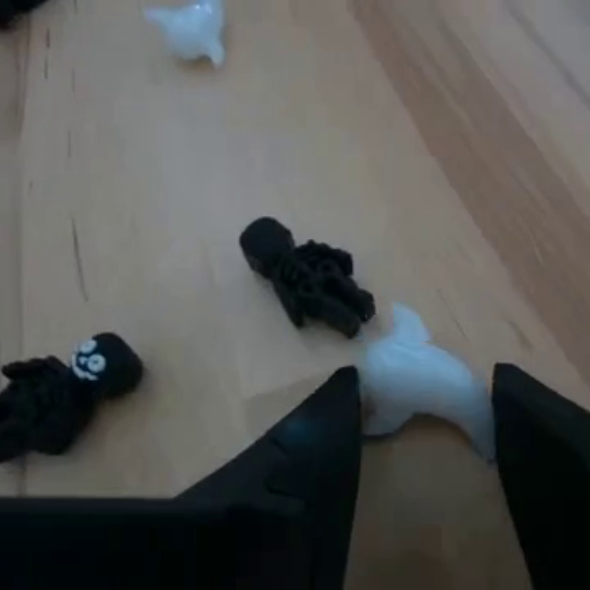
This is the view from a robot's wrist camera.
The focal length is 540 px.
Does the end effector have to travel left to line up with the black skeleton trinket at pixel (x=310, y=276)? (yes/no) yes
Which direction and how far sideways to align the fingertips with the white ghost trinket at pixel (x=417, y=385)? left: 2 mm
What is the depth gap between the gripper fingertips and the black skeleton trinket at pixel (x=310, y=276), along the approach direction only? 15 mm
